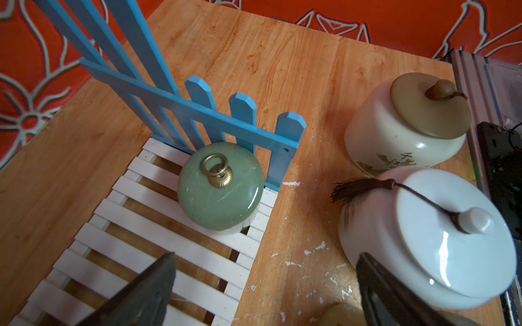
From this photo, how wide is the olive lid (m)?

0.063m

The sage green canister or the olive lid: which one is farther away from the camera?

the olive lid

